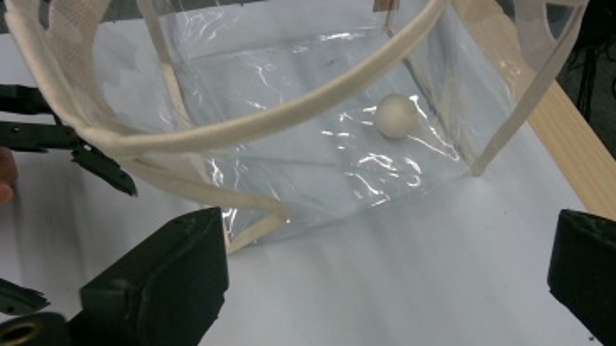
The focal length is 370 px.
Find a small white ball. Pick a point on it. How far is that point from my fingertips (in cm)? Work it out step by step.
Where the fingertips would meet: pixel (386, 223), depth ≈ 11.2 cm
Small white ball: pixel (395, 112), depth ≈ 37.1 cm
Ahead = object depth - fingertip depth = 37.1 - 11.2 = 25.9 cm
Right of the fingertips ≈ 3.0 cm
Down from the fingertips ≈ -9.7 cm
Distance = √(ahead² + right² + down²) = √(25.9² + 3.0² + (-9.7)²) = 27.8 cm
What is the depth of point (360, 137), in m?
0.353
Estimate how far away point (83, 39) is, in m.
0.191
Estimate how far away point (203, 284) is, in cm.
7.7
